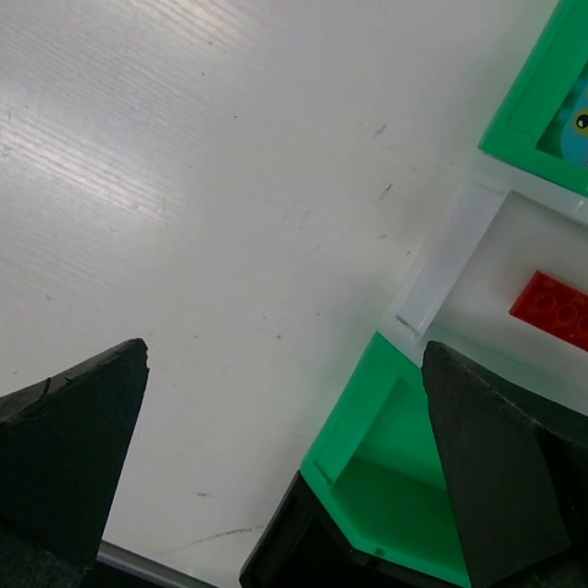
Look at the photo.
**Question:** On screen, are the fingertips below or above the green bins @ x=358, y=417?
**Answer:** above

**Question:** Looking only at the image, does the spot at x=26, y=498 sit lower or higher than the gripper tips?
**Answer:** lower

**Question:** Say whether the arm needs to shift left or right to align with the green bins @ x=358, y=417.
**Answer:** right

